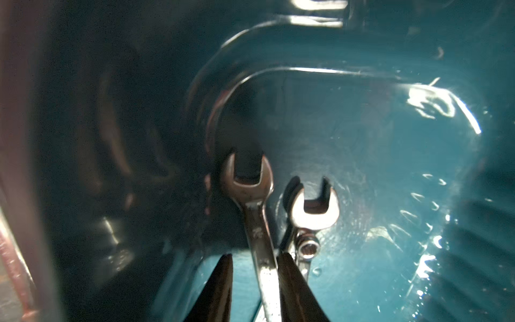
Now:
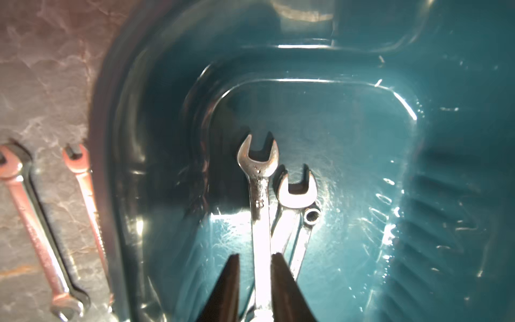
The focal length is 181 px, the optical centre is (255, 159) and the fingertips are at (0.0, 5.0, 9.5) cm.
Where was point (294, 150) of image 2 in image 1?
[319, 160]
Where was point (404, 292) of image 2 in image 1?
out of view
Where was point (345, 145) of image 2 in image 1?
[382, 157]
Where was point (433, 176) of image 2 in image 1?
[495, 204]
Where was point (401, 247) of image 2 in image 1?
[440, 285]
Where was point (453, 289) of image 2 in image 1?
out of view
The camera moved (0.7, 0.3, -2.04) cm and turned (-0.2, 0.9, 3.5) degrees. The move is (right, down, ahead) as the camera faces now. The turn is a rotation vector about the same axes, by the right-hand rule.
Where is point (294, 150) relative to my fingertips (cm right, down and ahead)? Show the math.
Match in image 1: (319, 160)
Lens distortion: small
Without the rotation = (319, 160) rotated by (0.2, -0.9, -3.5) degrees = (316, 156)
Shift in x = 316 - 294 = 22 px
Pixels from centre = 316 - 255 = 61 px
Depth = (focal length * move right - pixels from centre * move ahead) / shift = (181 * 0.7 - 61 * (-2.04)) / 22 = (126.7 - (-124.44)) / 22 = 251.14 / 22 = 11.4 cm
Right of the camera = (x - centre x) * depth / focal length = (294 - 255) * 11.4 / 181 = 2.5 cm
Down from the camera = (y - centre y) * depth / focal length = (150 - 159) * 11.4 / 181 = -0.6 cm
Offset = (right, down, depth) - fingertips = (2.5, -0.6, 11.4) - (0.0, 5.0, 9.5) = (2.5, -5.6, 1.9) cm
Is that point where the fingertips would close? no
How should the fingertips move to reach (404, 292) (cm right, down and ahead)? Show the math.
Match in image 1: out of view, so can't triangulate
Depth by eye ≈ 12.9 cm
Right of the camera ≈ 10.7 cm
Down from the camera ≈ 8.9 cm
Offset = (right, down, depth) - fingertips = (10.7, 8.9, 12.9) - (0.0, 5.0, 9.5) = (10.7, 3.9, 3.4) cm
Is that point where the fingertips would close? no
